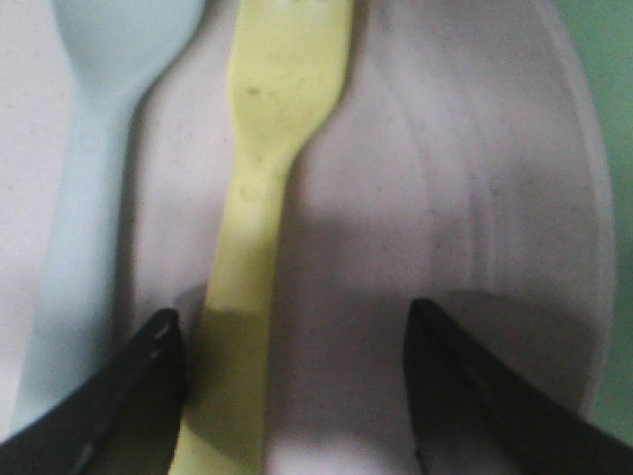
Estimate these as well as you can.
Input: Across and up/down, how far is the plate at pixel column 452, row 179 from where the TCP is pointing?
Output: Correction is 3.1 cm to the right and 3.2 cm up.
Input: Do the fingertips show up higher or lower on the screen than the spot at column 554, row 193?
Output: The fingertips are lower in the picture.
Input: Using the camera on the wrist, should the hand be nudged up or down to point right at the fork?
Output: Should be up.
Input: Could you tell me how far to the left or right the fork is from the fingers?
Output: It comes to 0.4 cm to the left.
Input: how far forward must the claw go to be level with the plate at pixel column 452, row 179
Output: Something like 1.6 cm.
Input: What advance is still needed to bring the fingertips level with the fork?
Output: I'd say 1.6 cm.
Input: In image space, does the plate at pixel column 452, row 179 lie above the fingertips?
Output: Yes.
